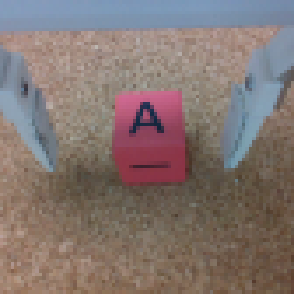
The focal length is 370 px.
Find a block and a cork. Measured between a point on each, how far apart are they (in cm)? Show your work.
Block: pixel (148, 138), depth: about 16.5 cm
Cork: pixel (148, 229), depth: about 18.0 cm
Gap across the image: about 4.4 cm
Depth gap = 18.0 - 16.5 = 1.5 cm
Distance = sqrt(gap across the image^2 + depth gap^2) = sqrt(4.4^2 + 1.5^2) = 4.6 cm
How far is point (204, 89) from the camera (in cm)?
23.3
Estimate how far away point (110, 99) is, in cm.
23.4
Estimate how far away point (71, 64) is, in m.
0.26
